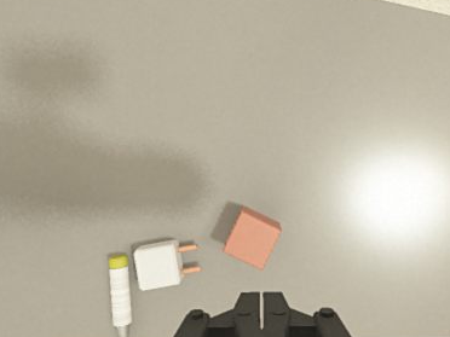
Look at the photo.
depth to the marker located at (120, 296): 34.5 cm.
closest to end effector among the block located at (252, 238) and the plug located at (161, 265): The block.
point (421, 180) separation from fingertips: 25.8 cm.
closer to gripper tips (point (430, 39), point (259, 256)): Point (259, 256).
